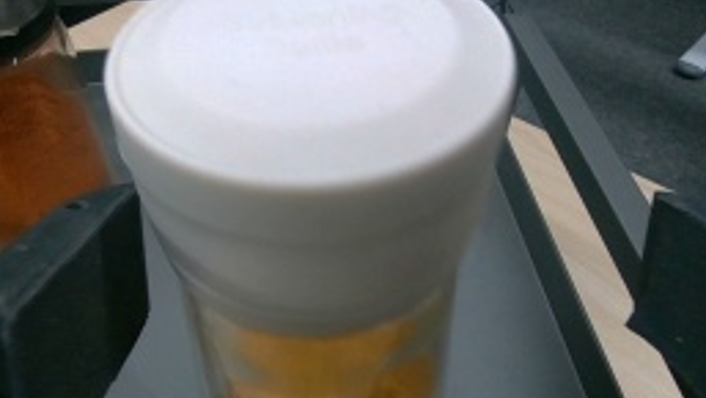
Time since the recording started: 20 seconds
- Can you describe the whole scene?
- A container with a wide white lid and a yellow-orange lower part stands on a grey surface, with a dark gripper finger on each side. To the left is part of a clear container with something reddish-orange inside. Pale wood and dark grey flooring can be seen around the edges.
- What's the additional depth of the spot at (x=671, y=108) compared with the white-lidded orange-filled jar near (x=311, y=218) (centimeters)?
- 167.4 centimeters
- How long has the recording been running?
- The recording has been running for 20 seconds.
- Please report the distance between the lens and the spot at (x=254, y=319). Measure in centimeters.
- 9.1 centimeters
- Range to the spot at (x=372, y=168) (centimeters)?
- 6.9 centimeters
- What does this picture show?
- A close, slightly blurry view of a white-lidded container with yellow-orange colouring below the lid, between two dark gripper fingers.
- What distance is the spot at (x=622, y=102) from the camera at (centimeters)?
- 176.2 centimeters
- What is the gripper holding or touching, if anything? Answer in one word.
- Nothing
